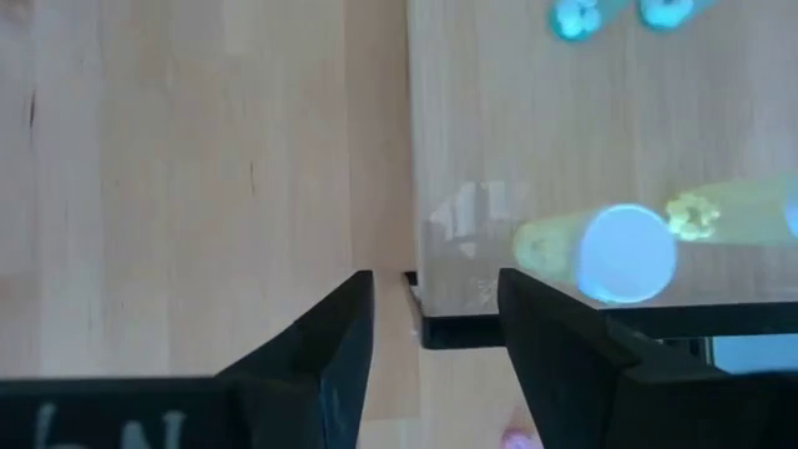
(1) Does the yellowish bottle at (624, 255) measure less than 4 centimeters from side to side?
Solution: yes
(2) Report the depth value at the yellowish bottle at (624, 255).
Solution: 0.106 meters
